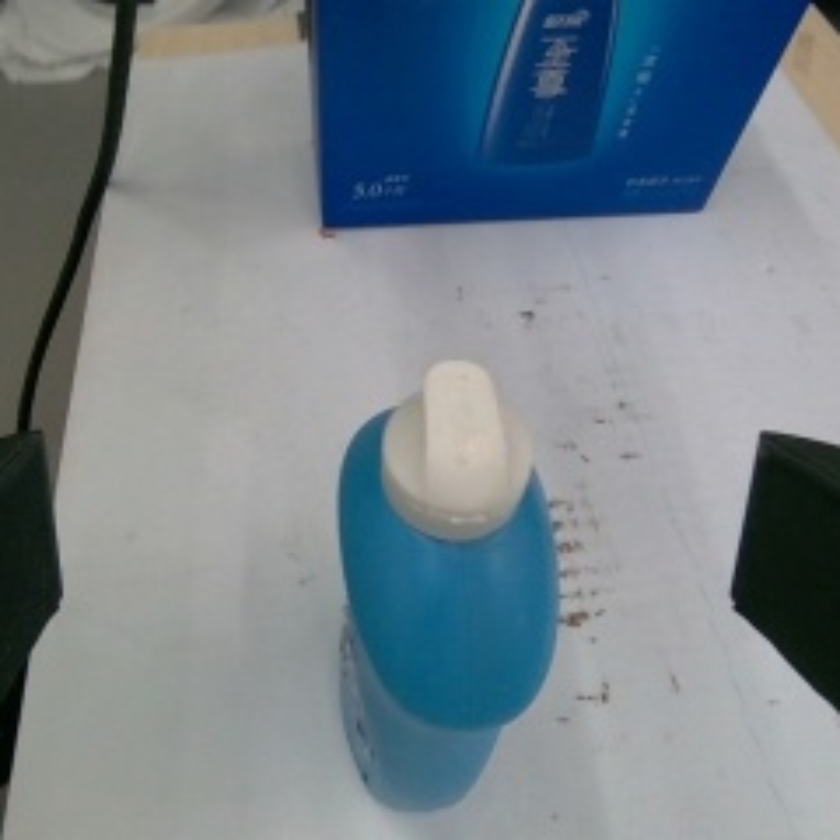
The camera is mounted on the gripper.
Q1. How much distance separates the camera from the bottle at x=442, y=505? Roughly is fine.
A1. That's 16 centimetres.

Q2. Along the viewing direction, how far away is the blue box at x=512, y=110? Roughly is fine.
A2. Approximately 41 centimetres.

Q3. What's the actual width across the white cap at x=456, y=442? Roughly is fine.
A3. 3 centimetres wide.

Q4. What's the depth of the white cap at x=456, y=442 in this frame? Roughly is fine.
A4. Somewhere near 16 centimetres.

